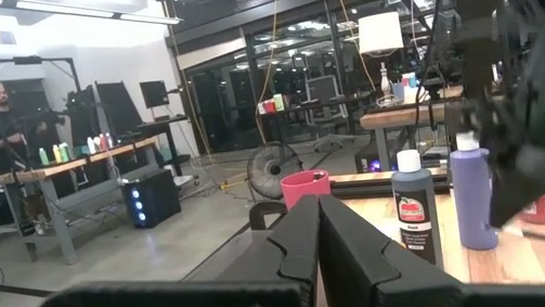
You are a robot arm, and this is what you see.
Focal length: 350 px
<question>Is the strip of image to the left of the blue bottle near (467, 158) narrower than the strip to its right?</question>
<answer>no</answer>
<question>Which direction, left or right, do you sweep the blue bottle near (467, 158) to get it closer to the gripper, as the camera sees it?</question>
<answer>left</answer>
